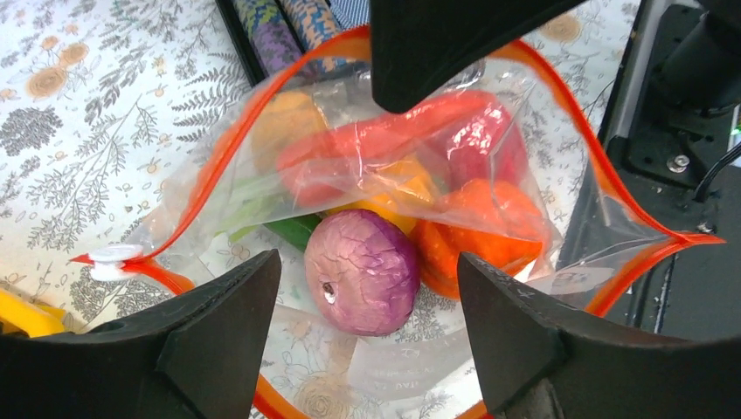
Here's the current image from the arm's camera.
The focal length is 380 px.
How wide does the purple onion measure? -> 6.2 cm
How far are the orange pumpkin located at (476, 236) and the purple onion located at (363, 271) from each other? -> 6.3 cm
